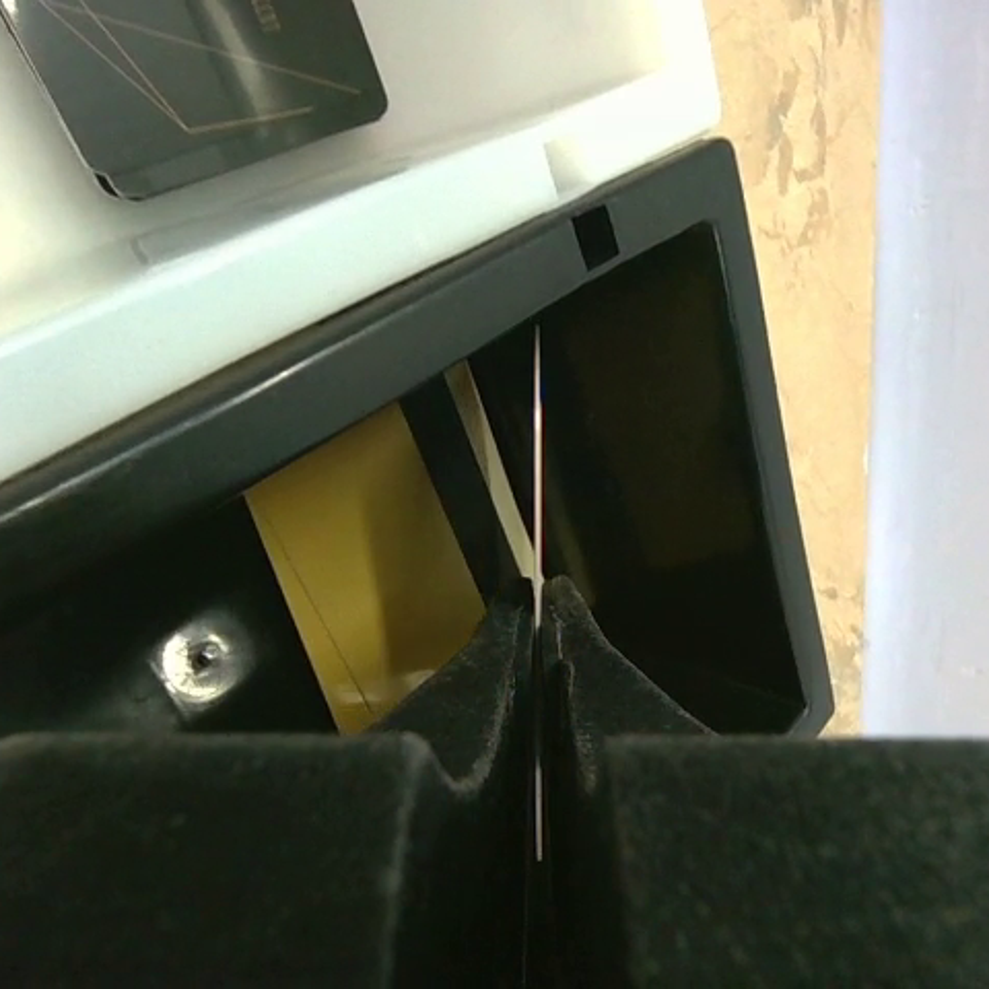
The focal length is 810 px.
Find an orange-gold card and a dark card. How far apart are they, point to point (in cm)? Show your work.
Orange-gold card: at (355, 567), depth ≈ 16.8 cm
Dark card: at (200, 62), depth ≈ 13.0 cm
Difference across the image ≈ 8.6 cm
Depth difference = 16.8 − 13.0 = 3.8 cm
Distance = √(difference across the image² + depth difference²) = √(8.6² + 3.8²) = 9.4 cm
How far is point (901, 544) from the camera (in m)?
0.362
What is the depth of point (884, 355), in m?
0.340
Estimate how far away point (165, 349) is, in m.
0.074
